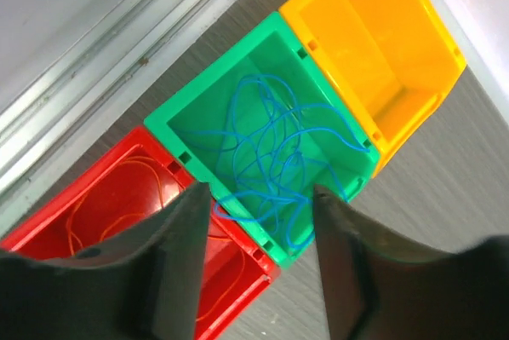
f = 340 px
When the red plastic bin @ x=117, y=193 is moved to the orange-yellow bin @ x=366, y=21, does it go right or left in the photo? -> right
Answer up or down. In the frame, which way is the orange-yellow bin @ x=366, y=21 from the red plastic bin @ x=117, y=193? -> up
